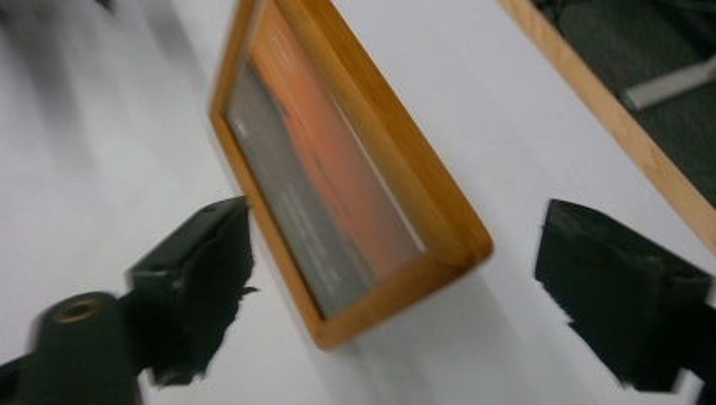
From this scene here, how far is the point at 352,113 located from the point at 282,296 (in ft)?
0.41

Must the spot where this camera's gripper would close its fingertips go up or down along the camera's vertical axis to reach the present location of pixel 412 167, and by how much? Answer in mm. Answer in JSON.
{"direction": "up", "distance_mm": 18}

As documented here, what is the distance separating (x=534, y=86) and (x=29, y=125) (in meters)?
0.37

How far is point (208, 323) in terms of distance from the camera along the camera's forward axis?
72 mm

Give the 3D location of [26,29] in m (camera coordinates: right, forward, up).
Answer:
(-0.240, 0.265, 0.125)

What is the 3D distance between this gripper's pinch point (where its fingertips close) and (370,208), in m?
0.04

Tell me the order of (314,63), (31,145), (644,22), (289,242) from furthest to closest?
(644,22)
(31,145)
(289,242)
(314,63)

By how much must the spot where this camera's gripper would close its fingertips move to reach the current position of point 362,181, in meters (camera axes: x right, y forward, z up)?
(-0.007, 0.038, 0.015)

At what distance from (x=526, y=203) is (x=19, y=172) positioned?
33.3 centimetres

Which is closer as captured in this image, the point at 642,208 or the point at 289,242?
the point at 289,242

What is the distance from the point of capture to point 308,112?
16.8 cm

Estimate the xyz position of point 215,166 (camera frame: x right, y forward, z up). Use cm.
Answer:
(-9.4, 24.4, 2.4)

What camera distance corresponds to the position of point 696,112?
1379 millimetres

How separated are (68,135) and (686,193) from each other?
1.564 ft

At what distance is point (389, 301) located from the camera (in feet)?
0.49

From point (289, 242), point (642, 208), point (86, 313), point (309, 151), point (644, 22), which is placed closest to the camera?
point (86, 313)

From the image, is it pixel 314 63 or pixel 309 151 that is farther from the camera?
pixel 309 151

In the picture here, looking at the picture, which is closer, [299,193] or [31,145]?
[299,193]

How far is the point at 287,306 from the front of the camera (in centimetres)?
21.6

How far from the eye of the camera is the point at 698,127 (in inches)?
53.20

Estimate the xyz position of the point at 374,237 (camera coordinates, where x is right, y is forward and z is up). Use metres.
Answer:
(0.007, 0.152, -0.014)

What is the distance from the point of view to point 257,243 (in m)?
0.23

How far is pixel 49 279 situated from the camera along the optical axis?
204 mm

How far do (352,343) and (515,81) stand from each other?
0.25 meters

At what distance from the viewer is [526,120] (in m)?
0.29

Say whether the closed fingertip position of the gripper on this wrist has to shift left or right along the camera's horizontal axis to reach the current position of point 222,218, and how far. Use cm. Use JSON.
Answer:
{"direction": "left", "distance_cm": 3.9}

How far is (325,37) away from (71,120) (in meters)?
0.21
